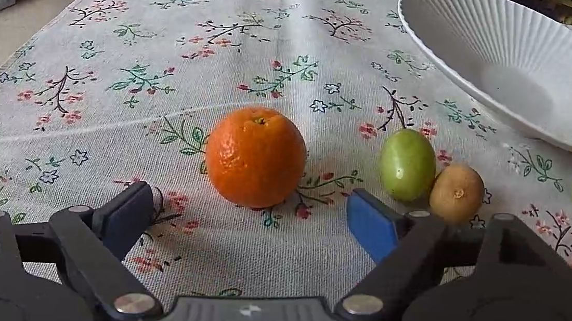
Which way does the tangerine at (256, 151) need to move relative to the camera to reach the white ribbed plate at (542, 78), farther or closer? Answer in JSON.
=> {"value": "farther"}
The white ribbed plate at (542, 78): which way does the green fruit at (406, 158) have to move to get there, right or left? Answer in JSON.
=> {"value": "right"}
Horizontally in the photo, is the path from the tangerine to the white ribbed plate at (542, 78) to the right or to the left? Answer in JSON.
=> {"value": "right"}
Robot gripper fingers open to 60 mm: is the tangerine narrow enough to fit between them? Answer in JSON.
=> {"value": true}
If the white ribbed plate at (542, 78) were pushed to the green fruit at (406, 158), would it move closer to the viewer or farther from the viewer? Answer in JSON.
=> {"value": "closer"}
